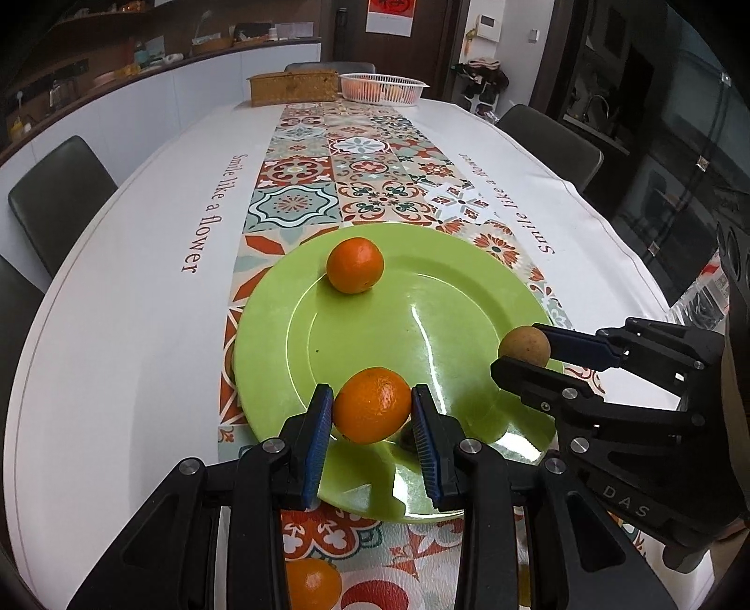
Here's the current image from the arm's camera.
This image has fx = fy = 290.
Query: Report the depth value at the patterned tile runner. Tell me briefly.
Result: The z-distance from the camera to the patterned tile runner is 361 mm.
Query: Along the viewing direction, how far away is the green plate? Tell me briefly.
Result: The camera is separated from the green plate by 207 mm.
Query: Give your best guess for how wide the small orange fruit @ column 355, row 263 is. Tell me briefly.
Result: The real width of the small orange fruit @ column 355, row 263 is roughly 39 mm.
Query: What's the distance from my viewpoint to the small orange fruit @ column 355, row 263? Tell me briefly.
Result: The range from the camera to the small orange fruit @ column 355, row 263 is 185 mm.
